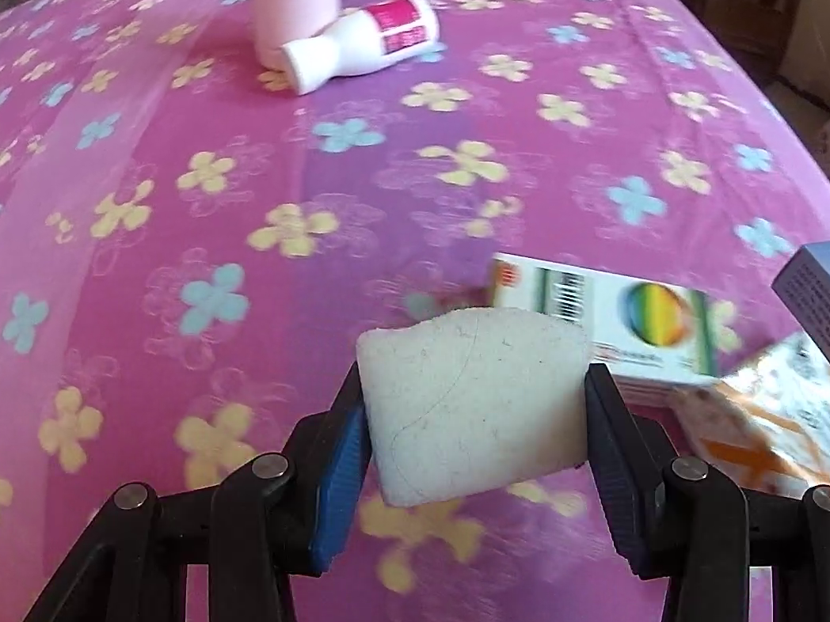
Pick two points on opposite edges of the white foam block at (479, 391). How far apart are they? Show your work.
Actual size ≈ 4.1 cm
Edge pixels: (464, 309), (498, 487)
Size in the image = √((498 − 464)² + (487 − 309)²) = 181 px
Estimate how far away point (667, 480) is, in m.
0.073
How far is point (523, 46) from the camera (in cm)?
39.2
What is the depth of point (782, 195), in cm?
31.8
